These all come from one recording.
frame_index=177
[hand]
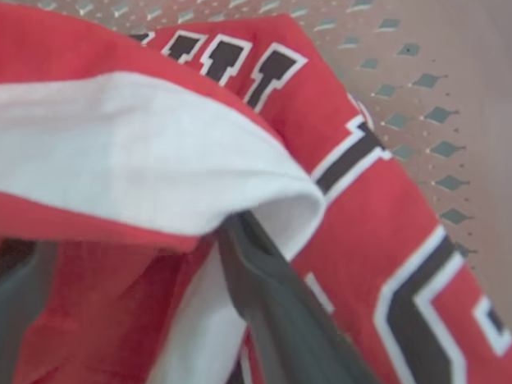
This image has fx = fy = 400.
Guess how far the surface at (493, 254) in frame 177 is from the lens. 16.1 cm
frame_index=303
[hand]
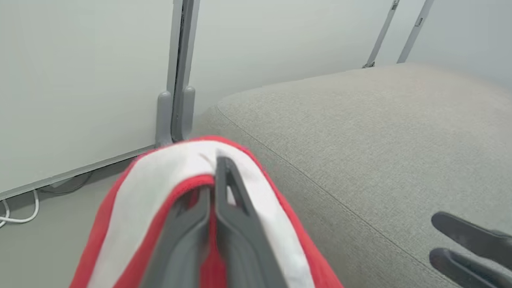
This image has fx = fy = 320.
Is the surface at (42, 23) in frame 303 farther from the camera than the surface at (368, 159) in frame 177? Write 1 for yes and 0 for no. 1
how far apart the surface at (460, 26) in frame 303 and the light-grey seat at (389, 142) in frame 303 107.9 cm
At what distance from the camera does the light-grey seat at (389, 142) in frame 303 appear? 53.6 cm
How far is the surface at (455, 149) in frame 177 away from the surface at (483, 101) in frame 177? 1.9 cm
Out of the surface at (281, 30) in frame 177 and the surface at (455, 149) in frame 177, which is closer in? the surface at (281, 30) in frame 177
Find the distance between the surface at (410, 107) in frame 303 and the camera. 68.4 cm
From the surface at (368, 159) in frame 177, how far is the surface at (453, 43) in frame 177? 6.2 cm
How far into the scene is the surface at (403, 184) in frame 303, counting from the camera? 45.1 cm
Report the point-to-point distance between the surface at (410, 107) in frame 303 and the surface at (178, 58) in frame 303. 54.9 cm
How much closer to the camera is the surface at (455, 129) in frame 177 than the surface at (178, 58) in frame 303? 65.0 cm
